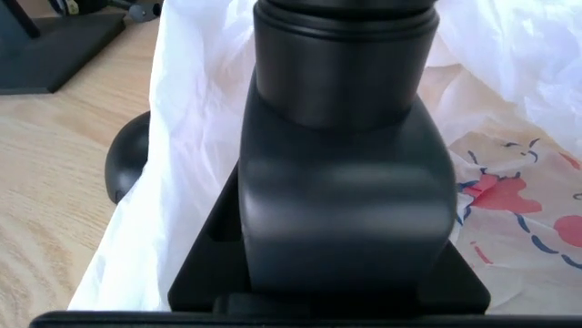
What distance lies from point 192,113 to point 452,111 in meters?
0.164

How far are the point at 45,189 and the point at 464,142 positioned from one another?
0.299m

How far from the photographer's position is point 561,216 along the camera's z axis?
6.24 inches

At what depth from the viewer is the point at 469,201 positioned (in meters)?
0.171

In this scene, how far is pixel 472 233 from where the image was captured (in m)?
0.160

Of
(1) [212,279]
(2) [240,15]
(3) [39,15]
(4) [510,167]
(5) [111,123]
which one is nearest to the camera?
(1) [212,279]

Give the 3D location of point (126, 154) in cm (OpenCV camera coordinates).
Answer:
(-11.2, -0.7, 20.4)

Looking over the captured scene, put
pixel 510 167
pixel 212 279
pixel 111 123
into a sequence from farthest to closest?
pixel 111 123, pixel 510 167, pixel 212 279

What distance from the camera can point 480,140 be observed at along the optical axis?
18.9 cm

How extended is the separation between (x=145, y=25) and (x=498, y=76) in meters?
0.441

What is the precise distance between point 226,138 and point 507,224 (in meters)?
0.157

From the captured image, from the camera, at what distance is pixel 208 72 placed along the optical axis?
139 millimetres

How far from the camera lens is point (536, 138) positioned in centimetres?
17.6

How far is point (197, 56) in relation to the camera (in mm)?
134

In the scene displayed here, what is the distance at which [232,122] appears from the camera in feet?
0.505

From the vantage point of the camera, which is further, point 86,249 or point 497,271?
point 86,249

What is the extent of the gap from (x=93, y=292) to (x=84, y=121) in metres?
0.197

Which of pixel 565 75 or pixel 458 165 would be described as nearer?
pixel 565 75

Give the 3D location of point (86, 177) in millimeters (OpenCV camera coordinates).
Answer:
(-156, 9, 227)

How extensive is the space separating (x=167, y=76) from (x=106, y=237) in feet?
0.301

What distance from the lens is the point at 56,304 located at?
0.162 m

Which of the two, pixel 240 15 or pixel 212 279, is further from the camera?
pixel 240 15

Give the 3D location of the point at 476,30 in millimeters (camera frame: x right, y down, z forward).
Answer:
(98, -71, 156)
